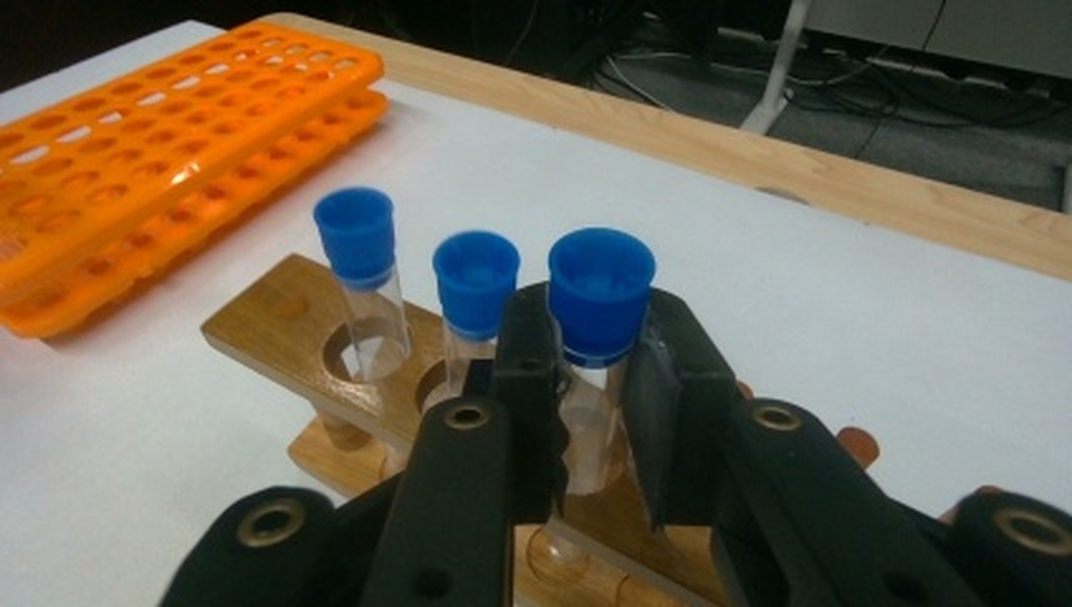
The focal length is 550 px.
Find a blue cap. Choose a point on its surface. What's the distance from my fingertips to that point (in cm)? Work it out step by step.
Where the fingertips would meet: at (578, 335), depth ≈ 11.2 cm
Blue cap: at (474, 259), depth ≈ 10.6 cm
Forward = object depth - fingertip depth = 10.6 - 11.2 = -0.6 cm
Right of the fingertips ≈ -2.1 cm
Down from the fingertips ≈ -1.5 cm
Straight-line distance = √(forward² + right² + down²) = √((-0.6)² + (-2.1)² + (-1.5)²) = 2.6 cm
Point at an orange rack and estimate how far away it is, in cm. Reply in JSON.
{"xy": [140, 163], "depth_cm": 27.1}
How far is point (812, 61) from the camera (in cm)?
177.8
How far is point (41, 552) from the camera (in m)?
0.19
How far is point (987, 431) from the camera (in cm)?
21.6
